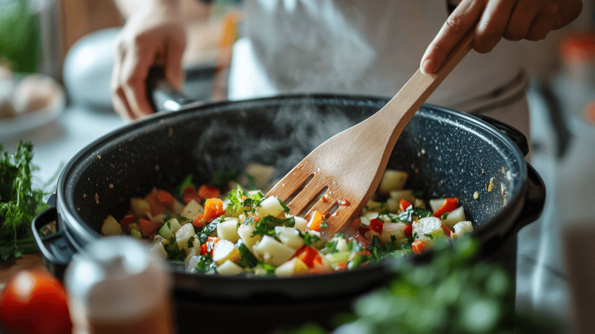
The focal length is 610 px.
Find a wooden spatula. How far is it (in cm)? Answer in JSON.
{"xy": [357, 155], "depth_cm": 42.3}
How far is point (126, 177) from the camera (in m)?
0.449
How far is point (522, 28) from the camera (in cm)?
40.3
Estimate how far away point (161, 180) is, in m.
0.485
